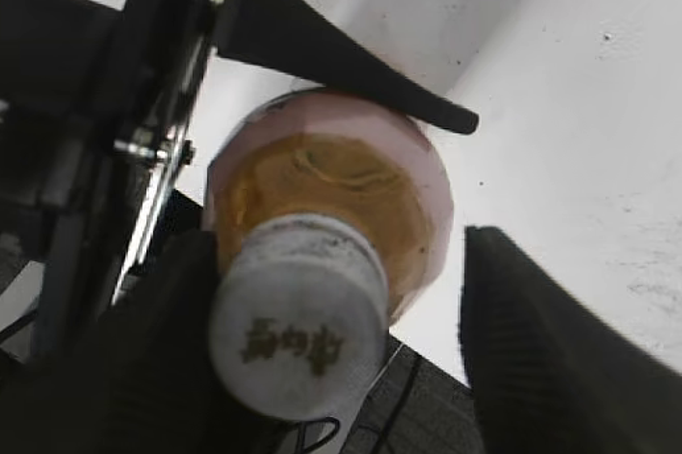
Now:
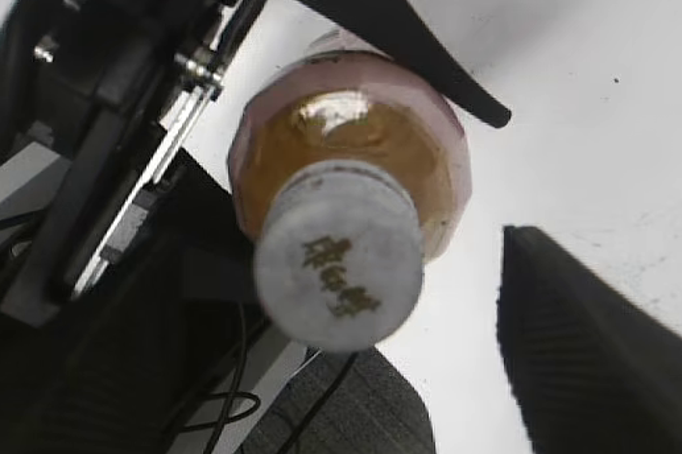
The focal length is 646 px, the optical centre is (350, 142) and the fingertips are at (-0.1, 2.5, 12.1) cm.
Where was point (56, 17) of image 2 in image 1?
out of view
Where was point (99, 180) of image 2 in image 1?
[76, 278]
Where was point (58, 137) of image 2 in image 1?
[24, 246]
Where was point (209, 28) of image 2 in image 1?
[148, 103]
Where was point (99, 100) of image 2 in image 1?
[47, 206]
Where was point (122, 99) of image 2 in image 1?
[67, 201]
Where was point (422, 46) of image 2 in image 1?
[366, 72]
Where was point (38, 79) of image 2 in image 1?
out of view
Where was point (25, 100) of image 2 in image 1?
out of view
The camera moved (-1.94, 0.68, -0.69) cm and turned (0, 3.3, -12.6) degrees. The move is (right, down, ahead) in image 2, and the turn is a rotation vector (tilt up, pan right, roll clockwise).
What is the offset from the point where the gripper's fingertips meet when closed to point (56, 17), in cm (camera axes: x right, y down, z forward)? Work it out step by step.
In image 1: out of view, so can't triangulate
Depth ≈ 13.4 cm
Right of the camera = (x − centre x) × depth / focal length = (56 − 350) × 13.4 / 646 = -6.1 cm
Down from the camera = (y − centre y) × depth / focal length = (17 − 142) × 13.4 / 646 = -2.6 cm
From the fingertips = (right, down, depth) − fingertips = (-6.1, -2.6, 13.4) − (-0.1, 2.5, 12.1) = (-6.0, -5.1, 1.3) cm
Between the fingers? no
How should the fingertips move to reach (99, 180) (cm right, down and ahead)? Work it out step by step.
In image 1: (76, 278)
Lens distortion: small
Corrected for the turn = (76, 278) rotated by (0, -3.3, 12.6) degrees = (7, 213)
Parallax in x = 7 − 99 = -92 px
Pixels from centre = 7 − 350 = -343 px
Depth = (focal length × move right − pixels from centre × move ahead) / parallax = (646 × (-1.94) − (-343) × (-0.69)) / (-92) = (-1253.24 − 236.67) / (-92) = -1489.91 / (-92) = 16.2 cm
Right of the camera = (x − centre x) × depth / focal length = (99 − 350) × 16.2 / 646 = -6.3 cm
Down from the camera = (y − centre y) × depth / focal length = (180 − 142) × 16.2 / 646 = 1.0 cm
From the fingertips = (right, down, depth) − fingertips = (-6.3, 1.0, 16.2) − (-0.1, 2.5, 12.1) = (-6.2, -1.5, 4.1) cm
Between the fingers? no
